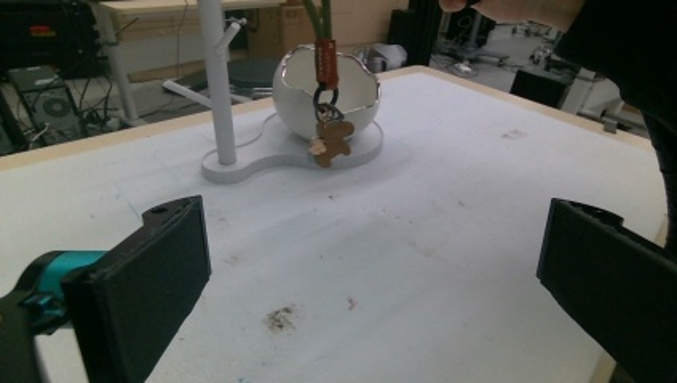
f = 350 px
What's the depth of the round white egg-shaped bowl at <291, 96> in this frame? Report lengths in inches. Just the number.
15.7
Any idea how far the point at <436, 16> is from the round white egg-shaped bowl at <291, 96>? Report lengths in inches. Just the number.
63.4
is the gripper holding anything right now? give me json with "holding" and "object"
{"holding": false, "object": null}
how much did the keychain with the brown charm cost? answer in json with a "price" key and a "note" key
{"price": null, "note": "can't tell the price from the photo"}
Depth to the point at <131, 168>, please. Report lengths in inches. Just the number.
15.7
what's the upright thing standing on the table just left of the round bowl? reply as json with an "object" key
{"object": "a white pole on a flat white base"}
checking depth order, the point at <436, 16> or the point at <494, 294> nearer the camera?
point at <494, 294>
